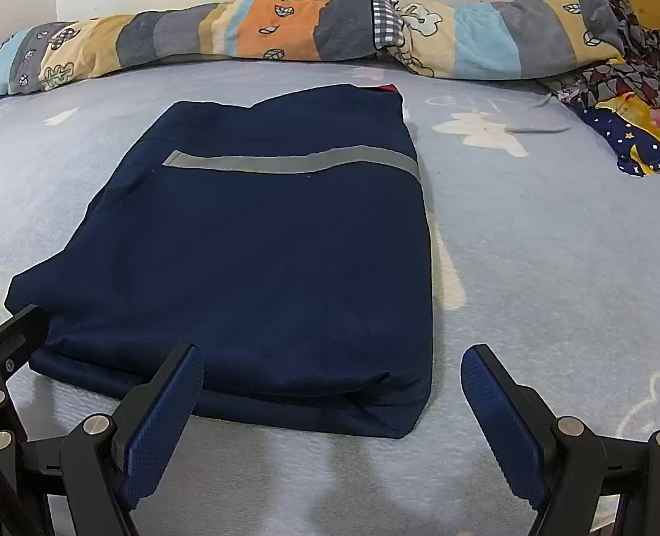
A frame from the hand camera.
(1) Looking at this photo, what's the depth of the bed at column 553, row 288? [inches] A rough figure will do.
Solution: 10 in
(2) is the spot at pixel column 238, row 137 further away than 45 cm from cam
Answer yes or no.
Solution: no
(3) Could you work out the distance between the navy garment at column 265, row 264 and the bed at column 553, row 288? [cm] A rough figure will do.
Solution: 22 cm
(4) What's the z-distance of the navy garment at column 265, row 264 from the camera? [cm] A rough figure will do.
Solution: 22 cm
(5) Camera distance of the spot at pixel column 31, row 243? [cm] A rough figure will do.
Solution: 29 cm
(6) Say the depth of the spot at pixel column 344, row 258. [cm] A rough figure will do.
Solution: 22 cm
